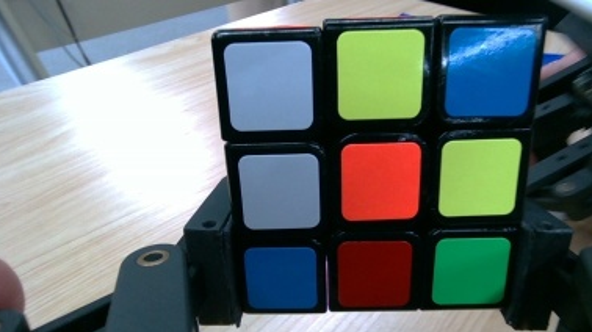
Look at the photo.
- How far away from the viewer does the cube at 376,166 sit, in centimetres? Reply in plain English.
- The camera is separated from the cube at 376,166 by 7.2 cm.
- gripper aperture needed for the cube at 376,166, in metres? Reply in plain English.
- A grasp on the cube at 376,166 requires a jaw opening of about 0.017 m.
